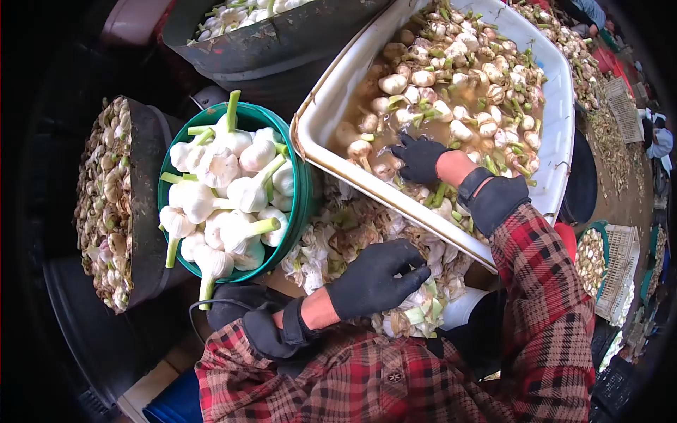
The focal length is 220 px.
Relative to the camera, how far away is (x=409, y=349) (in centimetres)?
25.3

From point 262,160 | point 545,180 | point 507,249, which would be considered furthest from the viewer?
point 545,180

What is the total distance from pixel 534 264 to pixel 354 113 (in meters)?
0.39

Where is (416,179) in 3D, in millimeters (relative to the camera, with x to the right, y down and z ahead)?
(110, -68, 361)

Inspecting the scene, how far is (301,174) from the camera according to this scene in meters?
0.31

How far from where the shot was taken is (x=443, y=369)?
192mm

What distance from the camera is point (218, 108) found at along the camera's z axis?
0.932 feet

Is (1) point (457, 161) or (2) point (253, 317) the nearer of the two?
(2) point (253, 317)

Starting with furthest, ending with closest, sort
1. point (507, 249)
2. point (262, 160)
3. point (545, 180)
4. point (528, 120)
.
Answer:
point (528, 120), point (545, 180), point (262, 160), point (507, 249)

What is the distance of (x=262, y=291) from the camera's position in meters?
0.31

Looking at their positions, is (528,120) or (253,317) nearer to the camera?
(253,317)

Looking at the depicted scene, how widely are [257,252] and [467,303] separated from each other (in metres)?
0.45

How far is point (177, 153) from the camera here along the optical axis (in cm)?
27.4

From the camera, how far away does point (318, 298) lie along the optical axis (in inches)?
9.20

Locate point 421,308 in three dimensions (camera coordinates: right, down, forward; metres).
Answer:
(0.131, 0.174, 0.378)

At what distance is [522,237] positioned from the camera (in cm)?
18.4

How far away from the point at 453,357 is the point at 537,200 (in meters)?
0.37

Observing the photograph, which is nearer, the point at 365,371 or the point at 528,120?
the point at 365,371

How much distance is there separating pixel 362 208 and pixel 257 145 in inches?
12.66

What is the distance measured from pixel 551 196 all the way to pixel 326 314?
0.46 m

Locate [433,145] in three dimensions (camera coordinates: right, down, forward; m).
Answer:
(0.140, -0.127, 0.347)

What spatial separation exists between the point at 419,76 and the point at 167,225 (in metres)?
0.55

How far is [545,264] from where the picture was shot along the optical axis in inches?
6.00
